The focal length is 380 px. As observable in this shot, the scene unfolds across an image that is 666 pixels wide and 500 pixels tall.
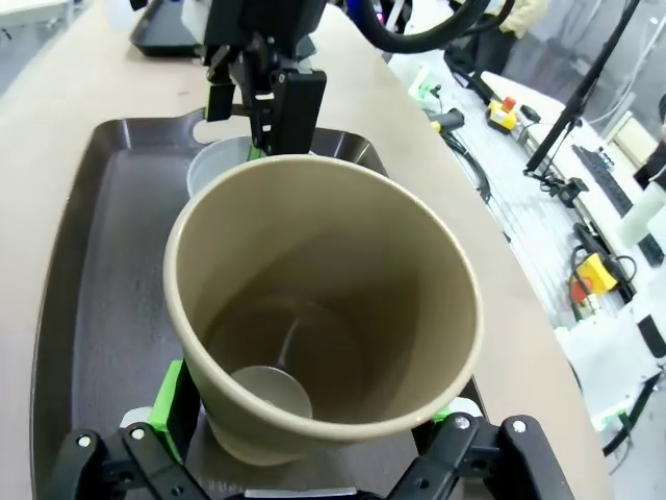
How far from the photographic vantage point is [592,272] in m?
0.575

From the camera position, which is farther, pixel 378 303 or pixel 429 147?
pixel 429 147

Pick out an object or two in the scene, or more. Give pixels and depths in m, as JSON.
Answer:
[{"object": "tan cup", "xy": [322, 313], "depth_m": 0.165}]

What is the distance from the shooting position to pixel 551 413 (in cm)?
28.3

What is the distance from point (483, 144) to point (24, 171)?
3.070 feet

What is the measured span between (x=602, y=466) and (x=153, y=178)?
1.678 feet

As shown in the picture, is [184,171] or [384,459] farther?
[184,171]

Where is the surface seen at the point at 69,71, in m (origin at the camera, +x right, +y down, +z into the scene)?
(-0.353, -0.257, 0.389)

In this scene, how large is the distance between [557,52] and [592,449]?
4441mm

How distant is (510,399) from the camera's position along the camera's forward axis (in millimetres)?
282

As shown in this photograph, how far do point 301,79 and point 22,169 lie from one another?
29.1cm

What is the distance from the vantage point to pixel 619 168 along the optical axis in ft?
3.382

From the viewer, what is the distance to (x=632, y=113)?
202.8 cm

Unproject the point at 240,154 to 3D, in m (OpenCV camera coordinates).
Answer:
(-0.069, -0.084, 0.294)

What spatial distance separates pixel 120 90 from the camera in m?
0.387

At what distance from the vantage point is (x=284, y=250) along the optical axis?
14.2 cm

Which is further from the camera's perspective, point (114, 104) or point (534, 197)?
point (534, 197)

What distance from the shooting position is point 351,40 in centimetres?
68.2
